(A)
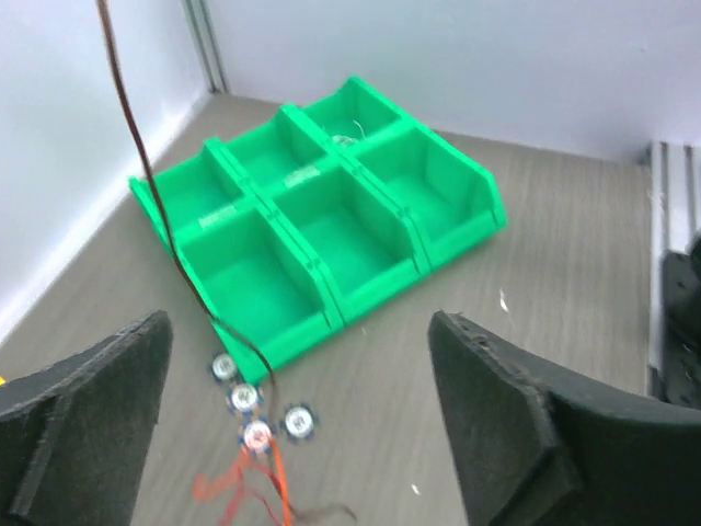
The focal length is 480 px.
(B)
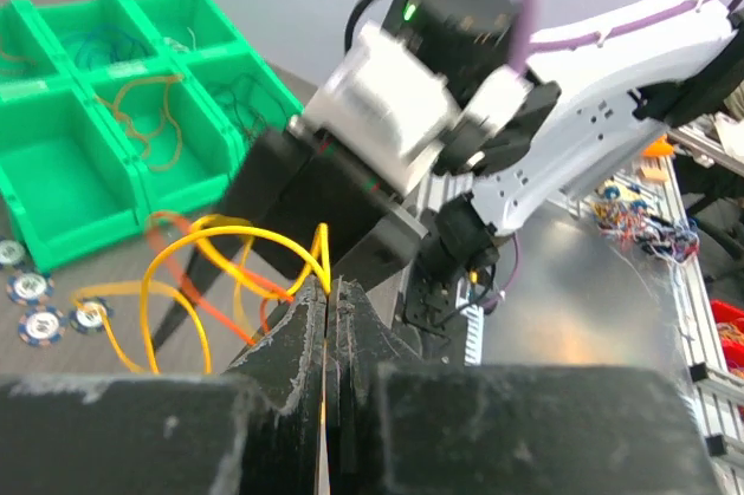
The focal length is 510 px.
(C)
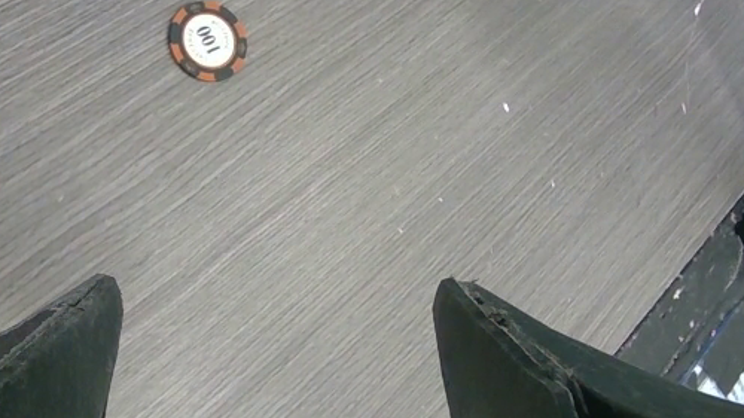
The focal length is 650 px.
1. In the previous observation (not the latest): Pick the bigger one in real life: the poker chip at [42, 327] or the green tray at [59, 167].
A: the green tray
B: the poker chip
A
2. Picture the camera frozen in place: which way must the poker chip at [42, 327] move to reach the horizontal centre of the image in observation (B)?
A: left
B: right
B
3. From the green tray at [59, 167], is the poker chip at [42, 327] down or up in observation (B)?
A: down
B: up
A
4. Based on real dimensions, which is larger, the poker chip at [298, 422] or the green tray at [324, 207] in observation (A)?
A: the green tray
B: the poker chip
A
